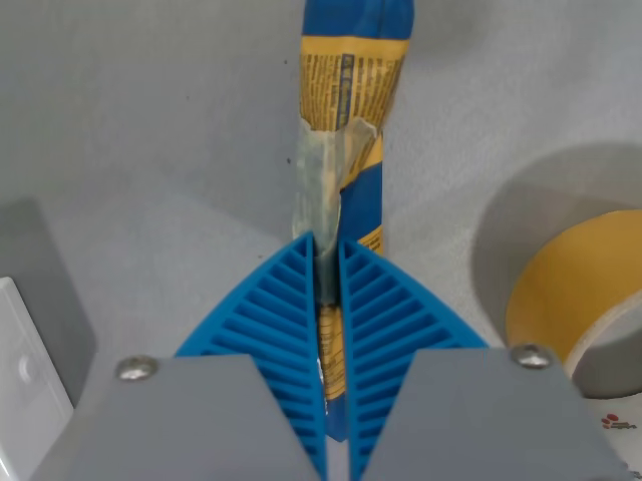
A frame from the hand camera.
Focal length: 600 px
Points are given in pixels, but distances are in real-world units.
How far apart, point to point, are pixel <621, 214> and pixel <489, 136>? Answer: about 5.7cm
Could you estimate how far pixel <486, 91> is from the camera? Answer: about 20.1cm
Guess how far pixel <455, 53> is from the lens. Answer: about 19.6cm
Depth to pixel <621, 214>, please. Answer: about 21.7cm
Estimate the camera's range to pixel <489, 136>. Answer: about 20.7cm
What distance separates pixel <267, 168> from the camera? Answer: about 21.1cm
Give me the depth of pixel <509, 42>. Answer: about 19.5cm
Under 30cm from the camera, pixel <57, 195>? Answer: yes
